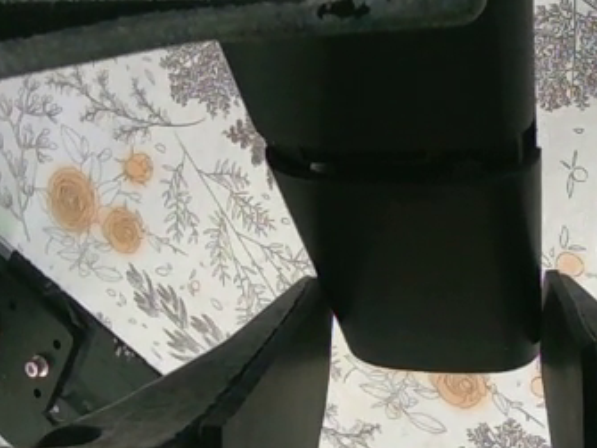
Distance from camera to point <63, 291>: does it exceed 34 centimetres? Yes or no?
Yes

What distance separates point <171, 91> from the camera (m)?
0.435 metres

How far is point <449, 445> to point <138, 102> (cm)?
25.0 centimetres

